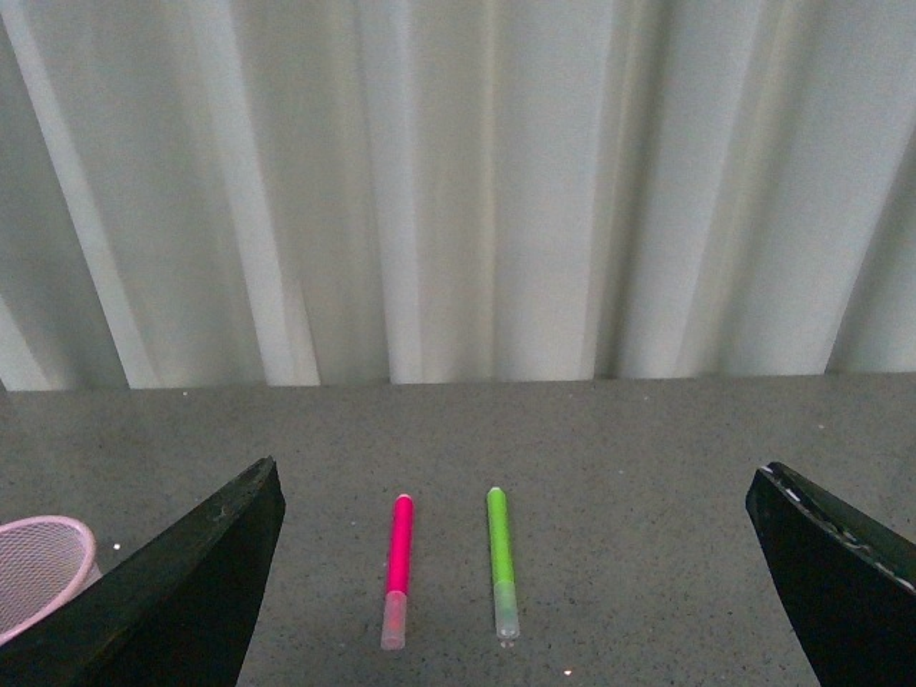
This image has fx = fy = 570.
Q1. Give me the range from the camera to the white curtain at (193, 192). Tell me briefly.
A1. The depth is 58.7cm.

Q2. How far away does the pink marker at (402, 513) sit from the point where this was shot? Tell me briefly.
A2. It's roughly 47.0cm from the lens.

